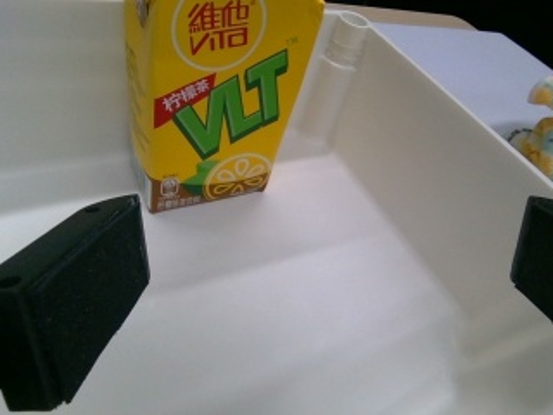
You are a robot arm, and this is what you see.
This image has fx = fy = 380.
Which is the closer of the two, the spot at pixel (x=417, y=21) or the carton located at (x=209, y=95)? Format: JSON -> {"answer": "carton located at (x=209, y=95)"}
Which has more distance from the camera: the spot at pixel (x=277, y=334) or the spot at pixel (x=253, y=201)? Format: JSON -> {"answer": "spot at pixel (x=253, y=201)"}
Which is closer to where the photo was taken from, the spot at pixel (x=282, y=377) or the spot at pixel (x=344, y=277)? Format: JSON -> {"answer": "spot at pixel (x=282, y=377)"}
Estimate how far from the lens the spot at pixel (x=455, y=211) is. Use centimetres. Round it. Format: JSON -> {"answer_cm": 18}
